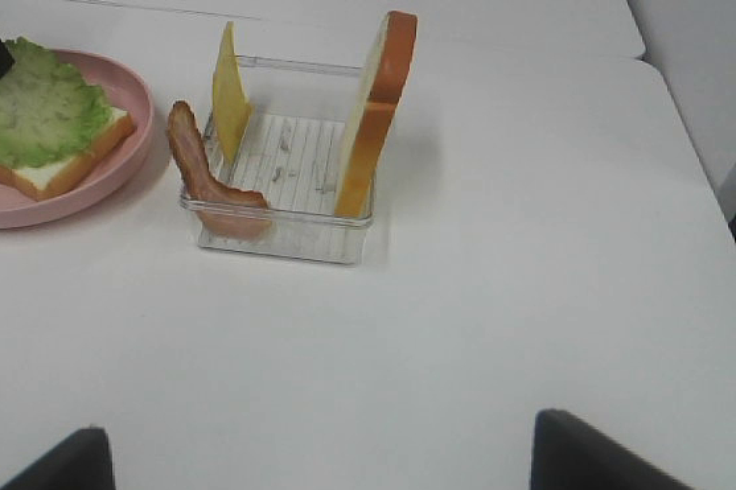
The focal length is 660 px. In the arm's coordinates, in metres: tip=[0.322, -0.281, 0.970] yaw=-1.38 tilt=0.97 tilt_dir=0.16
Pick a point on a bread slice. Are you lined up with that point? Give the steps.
Bread slice: pixel (46, 181)
Going straight down, the gripper lands: below the image
Error right in the image ≈ -0.175 m
Error up in the image ≈ 0.301 m
Image right, in the arm's axes = (cos(yaw), sin(yaw)) = (cos(-1.38), sin(-1.38)) = (0.190, -0.982)
Image up, in the arm's axes = (-sin(yaw), cos(yaw)) = (0.982, 0.190)
Move = error right × image right + error up × image up = -0.175 × (0.190, -0.982) + 0.301 × (0.982, 0.190) = (0.262, 0.229) m
New position = tip + move = (0.322, -0.281) + (0.262, 0.229) = (0.584, -0.052) m
Distance to move = √(0.262² + 0.229²) = 0.348 m
Lined up (within 0.02 m)? 0.348 ≥ 0.02, so no
